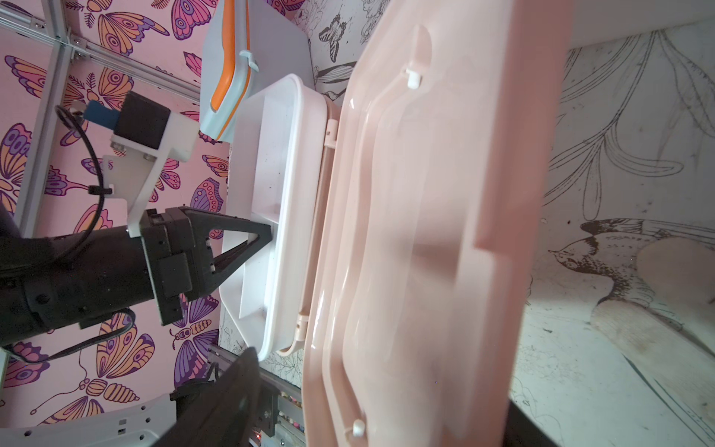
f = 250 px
Tell me the distance from the camera to the spot at pixel (336,319). Round it.

16 cm

Say the depth of the spot at pixel (563,149). Round it.

19 cm

What's the distance between the spot at pixel (608,231) and the spot at pixel (63,383)? Round it.

94 cm

Which would the camera see as farther away: the spot at pixel (156,393) or the spot at pixel (558,282)?

the spot at pixel (156,393)

Could you check which is nearer to the camera, the spot at pixel (608,231) or the spot at pixel (63,383)?

the spot at pixel (608,231)

How far does the spot at pixel (53,194) lie from the point of view of this shot? Round it.

58 cm

Checking: how far is the spot at pixel (336,319) from the spot at pixel (156,393)? Round it.

78 cm

Estimate the distance that separates the spot at pixel (558,282) and the spot at pixel (563,149). Round it.

9 cm

